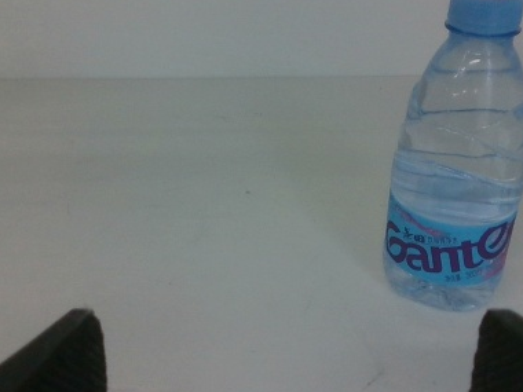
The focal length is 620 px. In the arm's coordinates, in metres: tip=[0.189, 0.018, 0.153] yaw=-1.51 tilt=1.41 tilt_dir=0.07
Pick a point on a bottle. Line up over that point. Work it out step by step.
Bottle: at (465, 135)
Spot straight below the gripper: below the picture
Error right in the picture ≈ 0.087 m
Error up in the picture ≈ 0.175 m
Picture right, in the arm's axes = (cos(yaw), sin(yaw)) = (cos(-1.51), sin(-1.51)) = (0.061, -0.998)
Picture up, in the arm's axes = (-sin(yaw), cos(yaw)) = (0.998, 0.061)
Move = error right · picture right + error up · picture up = 0.087 · (0.061, -0.998) + 0.175 · (0.998, 0.061) = (0.180, -0.076) m
Goal = tip + move = (0.189, 0.018) + (0.180, -0.076) = (0.369, -0.058) m
Distance to move = √(0.180² + (-0.076)²) = 0.195 m
Already lined up (within 0.02 m)? 0.195 ≥ 0.02, so no
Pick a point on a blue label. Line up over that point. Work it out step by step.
Blue label: at (453, 255)
Spot straight below the gripper: below the picture
Error right in the picture ≈ 0.087 m
Error up in the picture ≈ 0.169 m
Picture right, in the arm's axes = (cos(yaw), sin(yaw)) = (cos(-1.51), sin(-1.51)) = (0.061, -0.998)
Picture up, in the arm's axes = (-sin(yaw), cos(yaw)) = (0.998, 0.061)
Move = error right · picture right + error up · picture up = 0.087 · (0.061, -0.998) + 0.169 · (0.998, 0.061) = (0.174, -0.077) m
Goal = tip + move = (0.189, 0.018) + (0.174, -0.077) = (0.363, -0.059) m
Distance to move = √(0.174² + (-0.077)²) = 0.190 m
Already lined up (within 0.02 m)? 0.190 ≥ 0.02, so no
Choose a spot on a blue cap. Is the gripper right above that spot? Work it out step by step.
Blue cap: at (486, 7)
Spot straight below the gripper: below the picture
Error right in the picture ≈ 0.087 m
Error up in the picture ≈ 0.176 m
Picture right, in the arm's axes = (cos(yaw), sin(yaw)) = (cos(-1.51), sin(-1.51)) = (0.061, -0.998)
Picture up, in the arm's axes = (-sin(yaw), cos(yaw)) = (0.998, 0.061)
Move = error right · picture right + error up · picture up = 0.087 · (0.061, -0.998) + 0.176 · (0.998, 0.061) = (0.181, -0.076) m
Goal = tip + move = (0.189, 0.018) + (0.181, -0.076) = (0.370, -0.058) m
Distance to move = √(0.181² + (-0.076)²) = 0.196 m
Lined up (within 0.02 m)? 0.196 ≥ 0.02, so no
